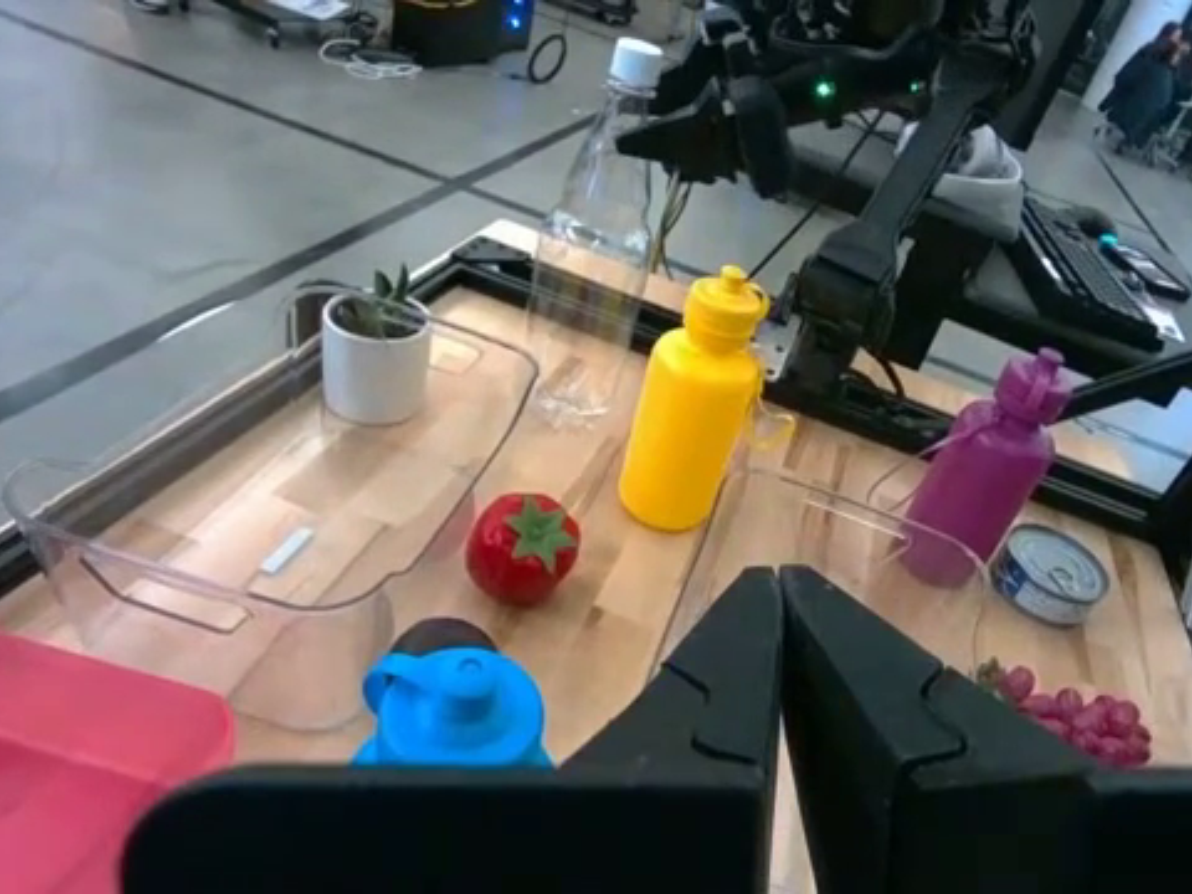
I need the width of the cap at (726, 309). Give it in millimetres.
47 mm

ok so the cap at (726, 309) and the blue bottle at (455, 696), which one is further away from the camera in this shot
The cap

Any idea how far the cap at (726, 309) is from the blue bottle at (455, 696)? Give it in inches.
13.1 in

